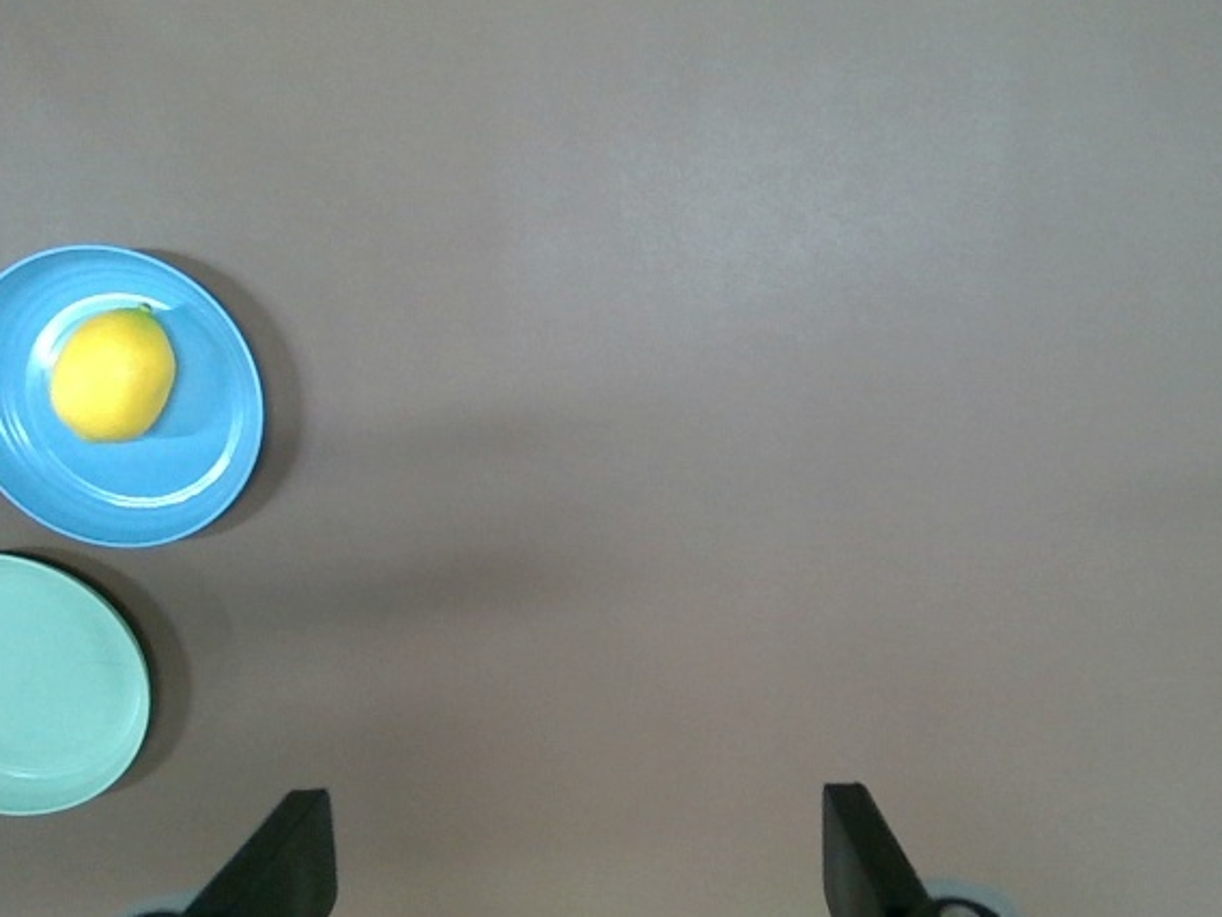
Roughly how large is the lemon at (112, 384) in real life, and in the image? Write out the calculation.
Physical size ≈ 8.0 cm
Edges: (112, 311), (112, 440)
Apparent size = 440 - 311 = 129 px
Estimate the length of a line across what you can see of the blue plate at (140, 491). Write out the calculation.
Physical size ≈ 19.6 cm
Edges: (8, 496), (208, 295)
Apparent size = √((208 - 8)² + (496 - 295)²) = 284 px
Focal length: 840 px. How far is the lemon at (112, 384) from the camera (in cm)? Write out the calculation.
Depth = focal length × physical size / apparent size = 840 × 8.0 / 129 = 52.1 cm
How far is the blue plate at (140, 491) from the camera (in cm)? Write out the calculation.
Depth = focal length × physical size / apparent size = 840 × 19.6 / 284 = 58.0 cm
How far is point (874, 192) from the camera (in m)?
0.554
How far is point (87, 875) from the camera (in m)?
0.655
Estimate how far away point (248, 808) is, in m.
0.643
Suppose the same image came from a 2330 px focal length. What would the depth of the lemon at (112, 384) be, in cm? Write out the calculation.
Depth = focal length × physical size / apparent size = 2330 × 8.0 / 129 = 144.5 cm
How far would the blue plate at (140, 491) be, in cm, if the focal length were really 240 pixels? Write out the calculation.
Depth = focal length × physical size / apparent size = 240 × 19.6 / 284 = 16.6 cm
